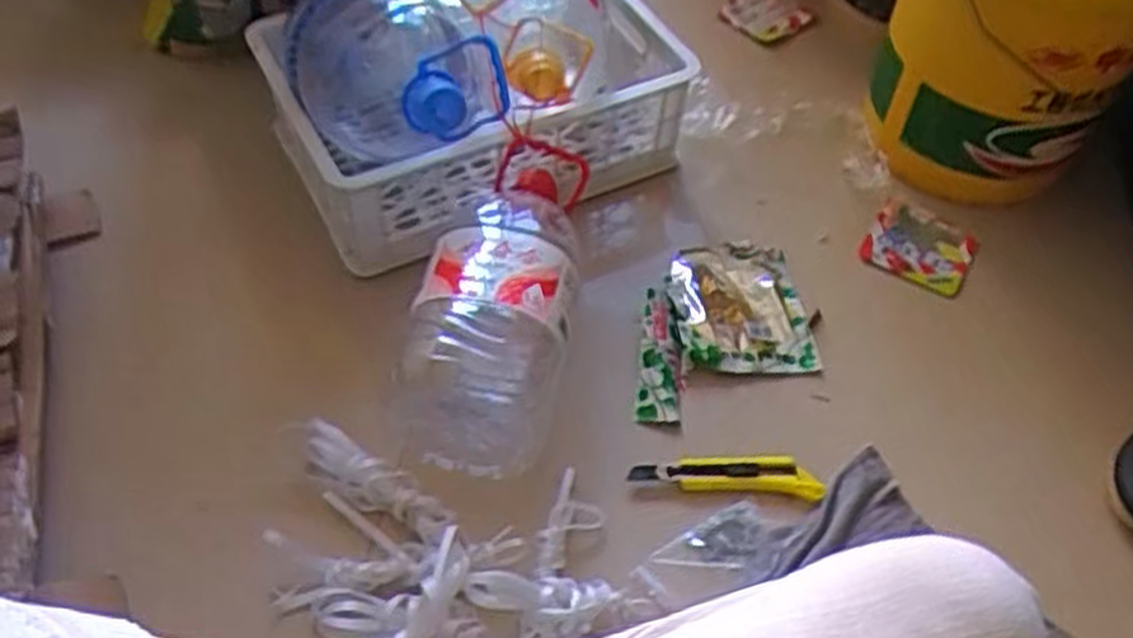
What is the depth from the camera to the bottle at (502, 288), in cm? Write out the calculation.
Edges: (532, 138), (458, 470)
Actual span across the view ≈ 36.4 cm
Apparent span = sqrt((532 - 458)^2 + (470 - 138)^2) = 340 px
Focal length ≈ 970 px
Distance = focal length * actual span / apparent span = 970 * 36.4 / 340 = 103.8 cm
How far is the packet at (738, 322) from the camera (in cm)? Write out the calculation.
Edges: (638, 357), (821, 358)
Actual span across the view ≈ 20.8 cm
Apparent span = sqrt((821 - 638)^2 + (358 - 357)^2) = 183 px
Distance = focal length * actual span / apparent span = 970 * 20.8 / 183 = 110.3 cm
